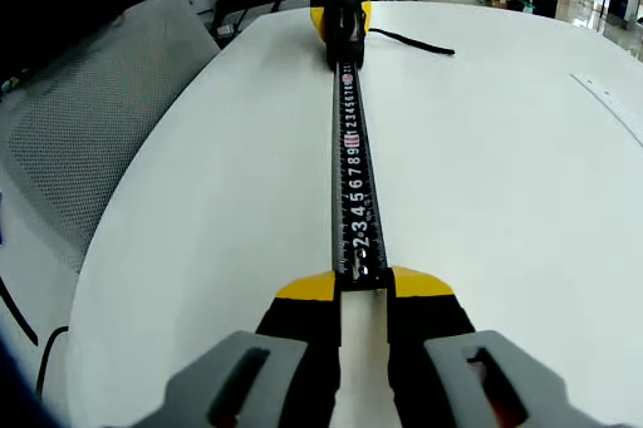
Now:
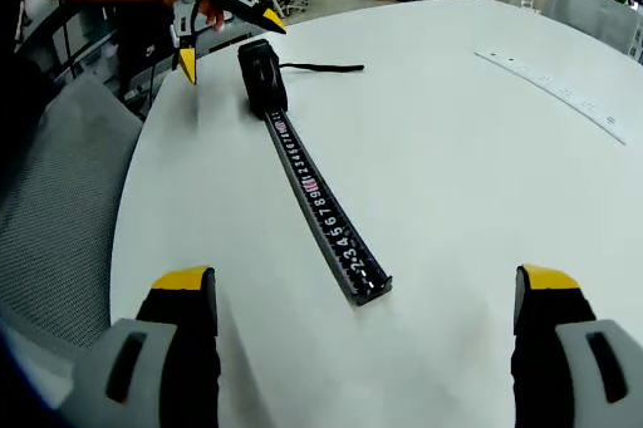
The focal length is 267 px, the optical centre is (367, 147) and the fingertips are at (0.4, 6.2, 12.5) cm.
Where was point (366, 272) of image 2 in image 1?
[366, 254]
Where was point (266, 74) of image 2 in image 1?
[347, 24]
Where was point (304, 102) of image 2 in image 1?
[382, 68]
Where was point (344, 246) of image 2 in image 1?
[357, 216]
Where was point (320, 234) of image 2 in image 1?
[338, 194]
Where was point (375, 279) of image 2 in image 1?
[372, 265]
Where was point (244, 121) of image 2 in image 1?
[315, 69]
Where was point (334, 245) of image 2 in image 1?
[347, 210]
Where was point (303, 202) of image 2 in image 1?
[335, 156]
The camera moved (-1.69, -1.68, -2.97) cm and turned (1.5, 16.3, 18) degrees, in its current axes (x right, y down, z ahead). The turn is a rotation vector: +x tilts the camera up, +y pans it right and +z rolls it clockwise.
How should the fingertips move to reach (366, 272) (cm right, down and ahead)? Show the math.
Same point in image 1: (366, 254)
Lens distortion: small
Without the rotation = (366, 254) rotated by (-1.5, -16.3, -18) degrees = (325, 272)
Disparity in x = 325 - 366 = -41 px
Pixels from centre = 325 - 367 = -42 px
Depth = (focal length * move right - pixels from centre * move ahead) / disparity = (267 * (-1.69) - (-42) * (-2.97)) / (-41) = (-451.23 - 124.74) / (-41) = -575.97 / (-41) = 14.0 cm
Right of the camera ≈ -0.1 cm
Down from the camera ≈ 7.2 cm
From the fingertips = (right, down, depth) - fingertips = (-0.1, 7.2, 14.0) - (0.4, 6.2, 12.5) = (-0.5, 1.0, 1.5) cm
Would the fingertips close on that exact spot? maybe
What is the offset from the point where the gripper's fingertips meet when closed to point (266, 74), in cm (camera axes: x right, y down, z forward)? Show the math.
Same point in image 1: (347, 24)
Lens distortion: too large to triangulate
Depth by eye ≈ 28.1 cm
Right of the camera ≈ -11.5 cm
Down from the camera ≈ -8.3 cm
From the fingertips = (right, down, depth) - fingertips = (-11.5, -8.3, 28.1) - (0.4, 6.2, 12.5) = (-11.9, -14.5, 15.6) cm
Would the fingertips close on that exact spot? no
